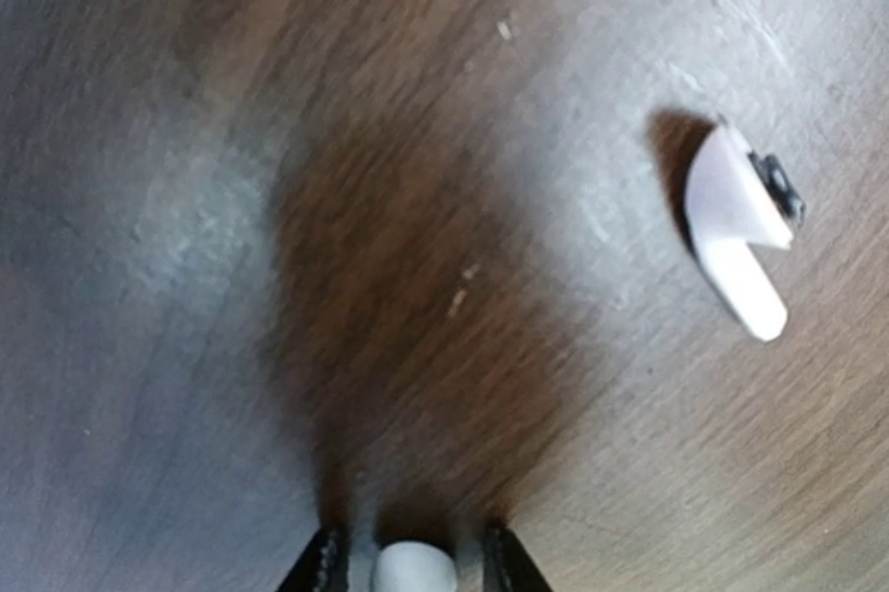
**Scanning the photo from the right edge inward, does the whitish earbud at pixel column 743, row 203 show up earlier than the small white earbud at pixel column 412, row 573?**
yes

**If the image were rotated 180 degrees in its own plane, which side of the small white earbud at pixel column 412, row 573 would the whitish earbud at pixel column 743, row 203 be on, left or right?**
left

